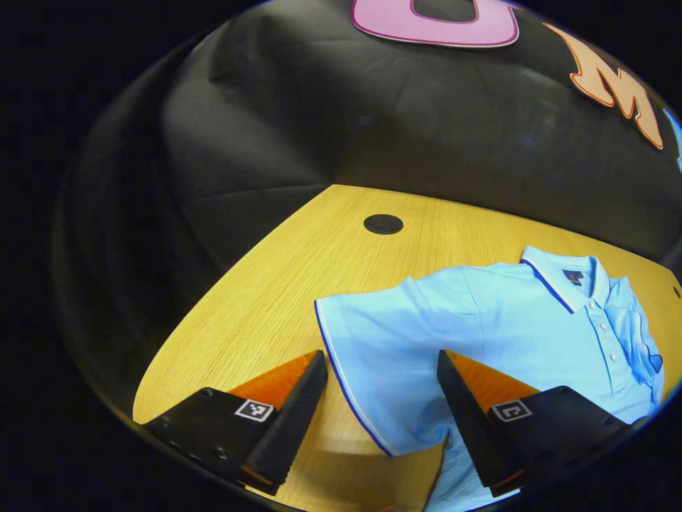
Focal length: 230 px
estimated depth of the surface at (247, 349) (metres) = 0.156
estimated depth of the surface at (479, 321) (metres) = 0.152
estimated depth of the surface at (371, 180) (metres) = 0.372
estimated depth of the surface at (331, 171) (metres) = 0.383
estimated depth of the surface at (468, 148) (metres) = 0.269
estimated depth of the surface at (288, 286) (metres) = 0.210
